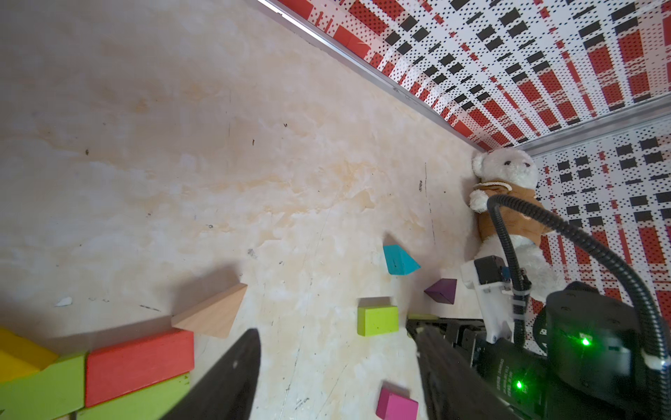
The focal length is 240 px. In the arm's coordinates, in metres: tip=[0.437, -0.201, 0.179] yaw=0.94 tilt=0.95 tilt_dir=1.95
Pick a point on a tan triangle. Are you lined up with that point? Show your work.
Tan triangle: at (214, 314)
Going straight down, the gripper lands at: (235, 309)
Gap right in the image: about -0.024 m
Gap up in the image: about 0.000 m
Image right, in the arm's axes = (cos(yaw), sin(yaw)) = (cos(0.94), sin(0.94)) = (0.590, 0.808)
Image up, in the arm's axes = (-sin(yaw), cos(yaw)) = (-0.808, 0.590)
Move = gap right * image right + gap up * image up = -0.024 * (0.590, 0.808) + 0.000 * (-0.808, 0.590) = (-0.014, -0.019) m
Goal = tip + move = (0.437, -0.201) + (-0.014, -0.019) = (0.423, -0.220) m
Length of the move = sqrt((-0.014)^2 + (-0.019)^2) = 0.024 m
Lined up (within 0.02 m)? 0.024 >= 0.02, so no
